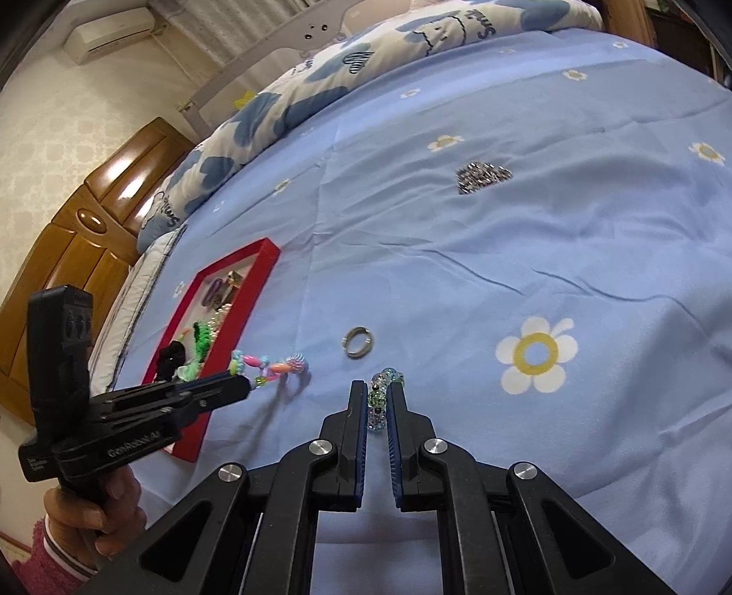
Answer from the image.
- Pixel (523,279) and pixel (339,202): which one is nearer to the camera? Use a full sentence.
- Of pixel (523,279) and pixel (339,202), nearest the camera position is pixel (523,279).
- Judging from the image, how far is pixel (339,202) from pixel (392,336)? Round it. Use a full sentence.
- The actual distance between pixel (339,202) and pixel (392,336) is close to 23cm.
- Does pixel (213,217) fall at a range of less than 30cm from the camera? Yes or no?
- No
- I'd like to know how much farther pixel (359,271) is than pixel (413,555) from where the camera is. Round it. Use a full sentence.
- Along the depth axis, pixel (359,271) lies beyond pixel (413,555) by 16cm.
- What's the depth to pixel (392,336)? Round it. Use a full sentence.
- The camera sees pixel (392,336) at a depth of 20cm.
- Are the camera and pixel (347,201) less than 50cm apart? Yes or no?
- Yes
